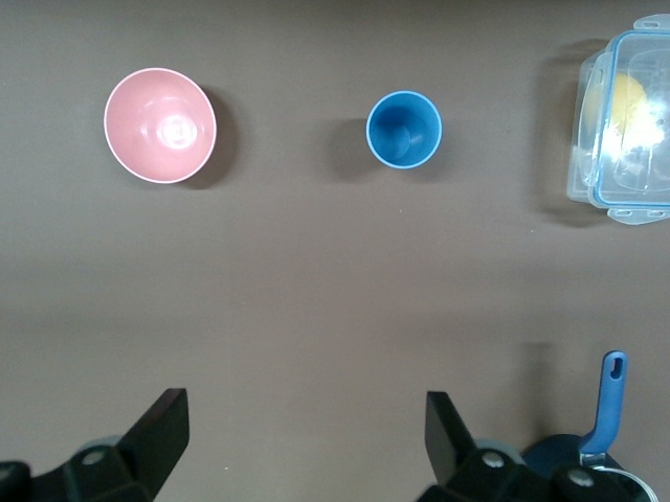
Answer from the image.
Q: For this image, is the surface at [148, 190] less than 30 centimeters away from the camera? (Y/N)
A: N
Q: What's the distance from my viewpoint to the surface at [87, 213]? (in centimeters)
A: About 56 centimeters.
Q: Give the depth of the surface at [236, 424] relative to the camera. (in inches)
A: I'd say 24 inches.
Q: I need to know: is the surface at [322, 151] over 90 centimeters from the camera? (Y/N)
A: N
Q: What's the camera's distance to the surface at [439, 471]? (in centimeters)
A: Roughly 13 centimeters from the viewpoint.
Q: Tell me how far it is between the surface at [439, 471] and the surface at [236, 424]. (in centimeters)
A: Just about 56 centimeters.
